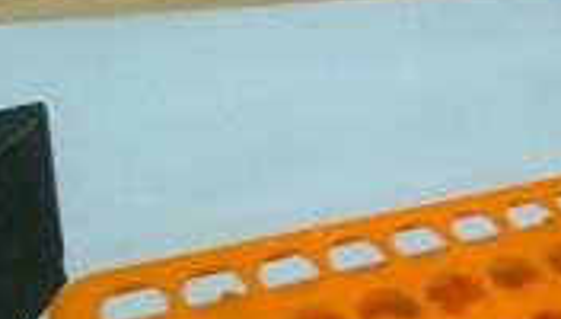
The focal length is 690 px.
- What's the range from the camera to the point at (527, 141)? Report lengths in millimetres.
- 359 mm.
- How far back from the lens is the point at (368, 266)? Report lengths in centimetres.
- 22.0 cm.
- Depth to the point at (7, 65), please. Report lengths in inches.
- 15.0 in.
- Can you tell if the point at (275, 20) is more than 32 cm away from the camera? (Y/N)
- Y.
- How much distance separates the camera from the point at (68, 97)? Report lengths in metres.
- 0.362 m.
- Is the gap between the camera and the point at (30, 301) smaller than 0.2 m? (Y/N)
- Y.
